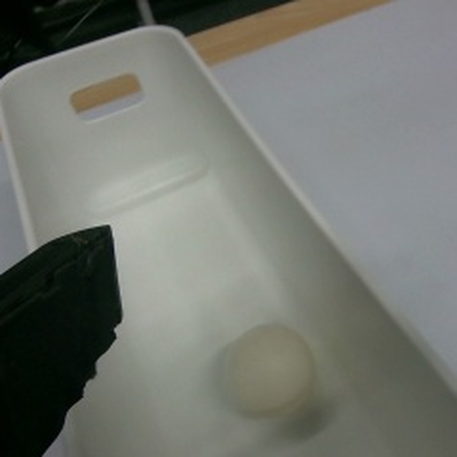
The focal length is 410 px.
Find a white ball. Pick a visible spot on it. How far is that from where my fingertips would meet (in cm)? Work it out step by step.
Where the fingertips would meet: at (319, 256), depth ≈ 11.4 cm
White ball: at (271, 358), depth ≈ 21.0 cm
Ahead = object depth - fingertip depth = 21.0 - 11.4 = 9.6 cm
Right of the fingertips ≈ -1.6 cm
Down from the fingertips ≈ 5.9 cm
Straight-line distance = √(ahead² + right² + down²) = √(9.6² + (-1.6)² + 5.9²) = 11.4 cm
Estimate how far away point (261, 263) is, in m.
0.24
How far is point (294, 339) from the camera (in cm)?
21.4
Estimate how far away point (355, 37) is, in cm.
38.0
